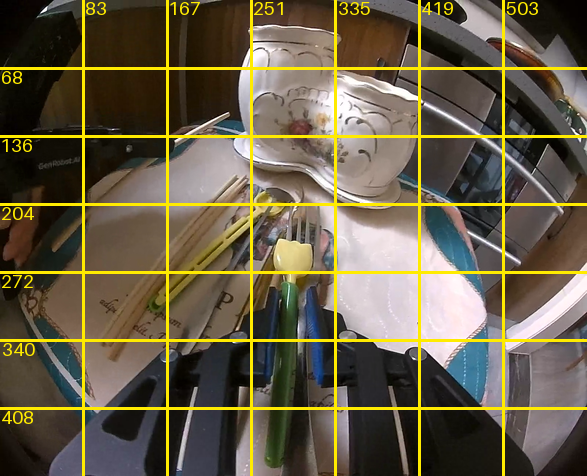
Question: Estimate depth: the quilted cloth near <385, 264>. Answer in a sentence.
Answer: The quilted cloth near <385, 264> sits about 173mm away.

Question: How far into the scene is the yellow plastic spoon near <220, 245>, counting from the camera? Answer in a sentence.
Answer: It's roughly 159mm from the lens.

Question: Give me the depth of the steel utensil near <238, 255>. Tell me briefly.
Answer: Around 159mm.

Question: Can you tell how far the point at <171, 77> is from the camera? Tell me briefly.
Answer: About 374mm from the camera.

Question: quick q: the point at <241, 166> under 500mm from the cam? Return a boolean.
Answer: True

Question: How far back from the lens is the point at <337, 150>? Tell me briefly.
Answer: 167mm or so.

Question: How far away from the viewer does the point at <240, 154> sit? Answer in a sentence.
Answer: That's 215mm.

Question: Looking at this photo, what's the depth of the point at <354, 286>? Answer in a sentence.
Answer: The point at <354, 286> sits about 155mm away.

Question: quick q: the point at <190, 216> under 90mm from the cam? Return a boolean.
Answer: False

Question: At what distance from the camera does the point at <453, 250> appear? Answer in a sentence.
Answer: It's about 194mm away.

